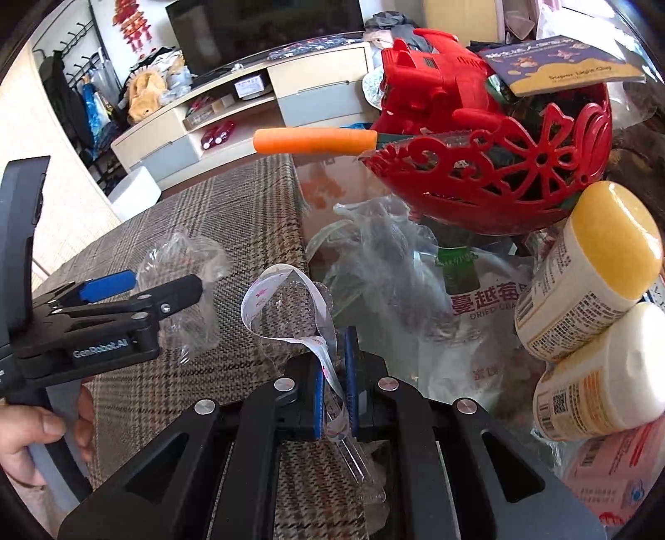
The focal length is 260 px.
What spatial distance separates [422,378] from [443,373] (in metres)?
0.020

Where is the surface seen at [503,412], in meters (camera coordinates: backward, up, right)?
(-0.153, -0.116, 0.143)

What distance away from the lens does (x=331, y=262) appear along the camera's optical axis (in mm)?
295

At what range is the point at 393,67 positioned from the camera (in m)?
0.133

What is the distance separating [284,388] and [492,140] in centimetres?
12.0

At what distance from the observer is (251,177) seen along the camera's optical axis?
0.916ft

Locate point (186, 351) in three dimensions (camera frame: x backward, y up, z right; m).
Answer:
(-0.159, -0.057, -0.106)

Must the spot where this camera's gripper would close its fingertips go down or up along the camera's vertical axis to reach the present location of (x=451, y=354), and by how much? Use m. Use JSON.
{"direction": "down", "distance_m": 0.040}

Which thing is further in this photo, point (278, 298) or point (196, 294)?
point (278, 298)

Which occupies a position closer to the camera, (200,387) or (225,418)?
(225,418)

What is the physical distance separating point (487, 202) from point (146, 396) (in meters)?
0.258

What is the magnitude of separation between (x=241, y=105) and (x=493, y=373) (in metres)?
1.418

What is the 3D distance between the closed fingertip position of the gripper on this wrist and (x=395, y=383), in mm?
55

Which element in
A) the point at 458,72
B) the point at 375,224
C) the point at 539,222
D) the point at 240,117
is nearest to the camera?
the point at 539,222

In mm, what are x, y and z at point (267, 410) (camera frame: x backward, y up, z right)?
(-65, -40, -19)

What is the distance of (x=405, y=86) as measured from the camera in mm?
136

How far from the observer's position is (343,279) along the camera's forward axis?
279 millimetres

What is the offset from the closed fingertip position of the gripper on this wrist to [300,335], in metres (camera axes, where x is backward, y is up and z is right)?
(-0.019, 0.000, -0.020)

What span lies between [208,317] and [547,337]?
8.57 inches

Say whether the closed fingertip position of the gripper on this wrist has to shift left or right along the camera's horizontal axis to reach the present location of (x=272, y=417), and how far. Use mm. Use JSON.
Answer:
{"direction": "left", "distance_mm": 18}

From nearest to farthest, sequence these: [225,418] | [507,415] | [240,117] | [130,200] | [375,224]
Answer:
[225,418], [507,415], [375,224], [130,200], [240,117]

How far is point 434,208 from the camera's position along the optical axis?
139mm

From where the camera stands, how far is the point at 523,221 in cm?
10.5

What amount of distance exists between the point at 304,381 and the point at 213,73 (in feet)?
5.562

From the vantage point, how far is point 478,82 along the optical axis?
4.31 inches

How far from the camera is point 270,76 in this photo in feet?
2.937
